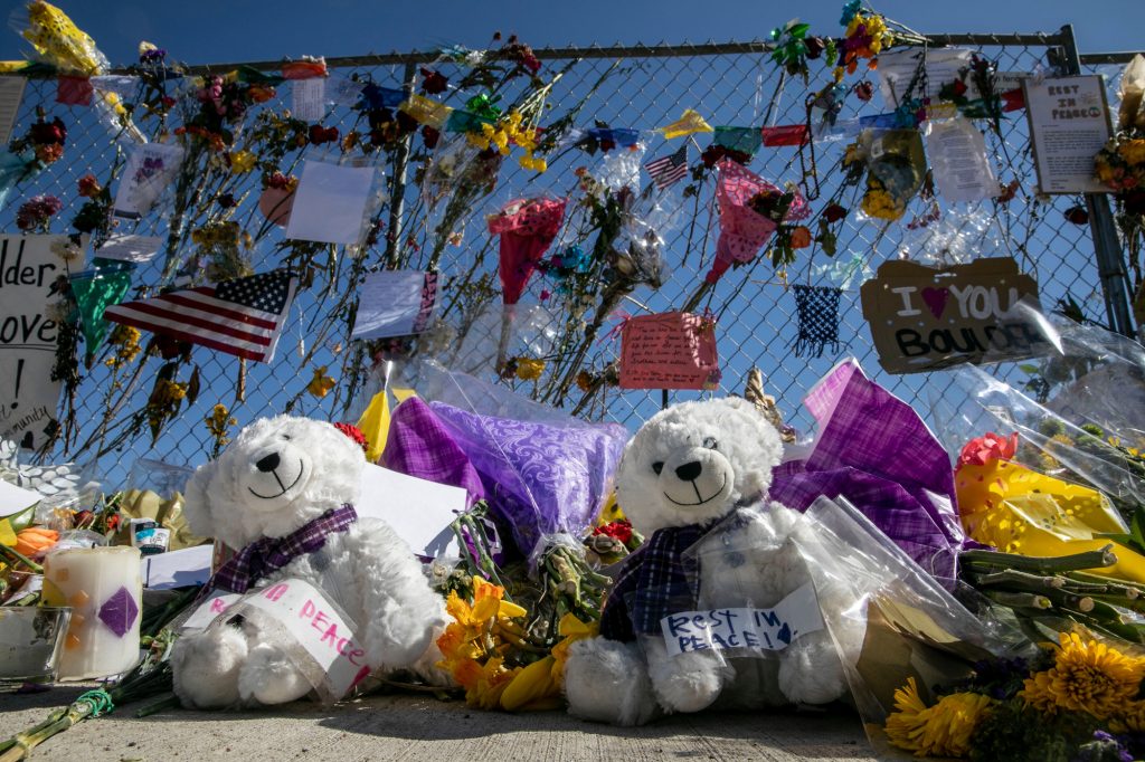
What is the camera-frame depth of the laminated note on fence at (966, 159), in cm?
260.5
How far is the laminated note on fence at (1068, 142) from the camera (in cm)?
261.9
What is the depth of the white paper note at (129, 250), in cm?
285.9
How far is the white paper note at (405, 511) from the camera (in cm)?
157.2
